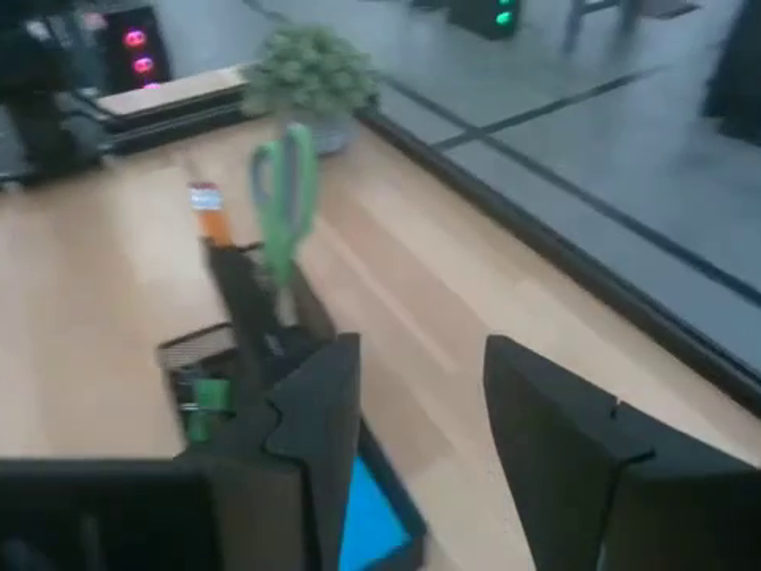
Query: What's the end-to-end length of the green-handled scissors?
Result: 4.0 inches
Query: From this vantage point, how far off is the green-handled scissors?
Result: 13.3 inches
